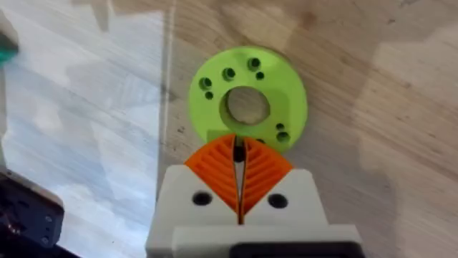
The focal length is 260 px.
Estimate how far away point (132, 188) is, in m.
0.273
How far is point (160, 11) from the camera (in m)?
0.199
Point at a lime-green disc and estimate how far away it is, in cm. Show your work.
Pixel: (250, 67)
Edges: (190, 88), (306, 104)
Size in the image = √((306 − 190)² + (104 − 88)²) = 117 px
Physical size ≈ 9.1 cm
Depth = focal length × physical size / size in the image = 260 × 9.1 / 117 = 20.2 cm
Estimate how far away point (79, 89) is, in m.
0.243
